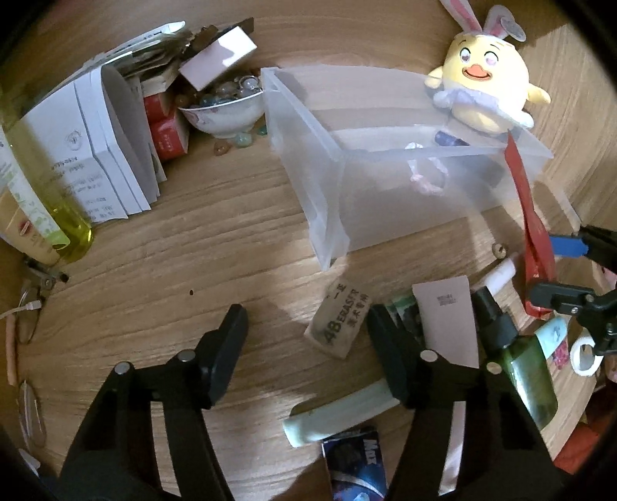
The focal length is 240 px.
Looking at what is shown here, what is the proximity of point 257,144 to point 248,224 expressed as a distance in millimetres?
108

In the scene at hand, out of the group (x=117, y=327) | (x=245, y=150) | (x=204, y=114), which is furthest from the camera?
(x=245, y=150)

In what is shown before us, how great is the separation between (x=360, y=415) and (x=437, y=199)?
0.127 m

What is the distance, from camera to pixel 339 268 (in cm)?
14.4

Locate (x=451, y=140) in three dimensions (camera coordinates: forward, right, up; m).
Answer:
(0.205, 0.157, 0.119)

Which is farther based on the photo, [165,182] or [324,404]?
[165,182]

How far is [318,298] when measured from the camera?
133mm

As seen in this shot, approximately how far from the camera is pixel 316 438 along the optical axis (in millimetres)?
80

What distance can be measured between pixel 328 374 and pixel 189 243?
12.5 centimetres

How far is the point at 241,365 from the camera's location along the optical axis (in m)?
0.110

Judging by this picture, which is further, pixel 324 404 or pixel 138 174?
pixel 138 174

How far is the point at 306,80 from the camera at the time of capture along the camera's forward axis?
180 millimetres

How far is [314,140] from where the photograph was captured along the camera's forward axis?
0.093 m

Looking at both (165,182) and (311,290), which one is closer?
(311,290)

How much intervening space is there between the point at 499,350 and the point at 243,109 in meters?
0.264

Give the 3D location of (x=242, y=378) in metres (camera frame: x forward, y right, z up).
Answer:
(0.106, -0.034, -0.067)

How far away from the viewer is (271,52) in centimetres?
22.1

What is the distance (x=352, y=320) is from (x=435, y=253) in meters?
0.082

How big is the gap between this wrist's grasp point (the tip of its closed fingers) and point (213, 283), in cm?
6.0

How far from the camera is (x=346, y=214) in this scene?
0.353 feet

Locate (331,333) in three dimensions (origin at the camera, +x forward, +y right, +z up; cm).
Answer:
(11.2, 1.2, -4.2)

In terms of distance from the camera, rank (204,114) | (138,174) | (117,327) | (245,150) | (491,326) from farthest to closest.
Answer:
1. (245,150)
2. (204,114)
3. (138,174)
4. (117,327)
5. (491,326)

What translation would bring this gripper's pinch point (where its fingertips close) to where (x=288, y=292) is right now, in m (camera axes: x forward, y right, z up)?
(0.004, -0.011, 0.010)

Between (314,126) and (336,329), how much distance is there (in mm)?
95

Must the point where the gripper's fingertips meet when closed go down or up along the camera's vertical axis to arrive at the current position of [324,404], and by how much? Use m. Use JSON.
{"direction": "down", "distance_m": 0.042}

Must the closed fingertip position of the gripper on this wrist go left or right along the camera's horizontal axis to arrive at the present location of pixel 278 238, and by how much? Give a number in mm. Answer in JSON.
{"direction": "left", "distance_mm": 20}

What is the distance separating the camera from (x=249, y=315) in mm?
127
